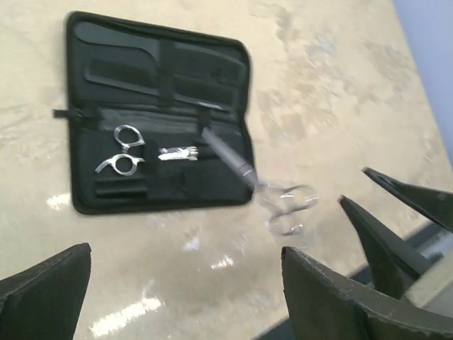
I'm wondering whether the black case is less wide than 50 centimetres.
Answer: yes
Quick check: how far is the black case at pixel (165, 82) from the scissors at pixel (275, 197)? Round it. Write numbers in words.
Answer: twenty-one centimetres
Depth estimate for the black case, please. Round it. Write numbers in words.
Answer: thirty-eight centimetres
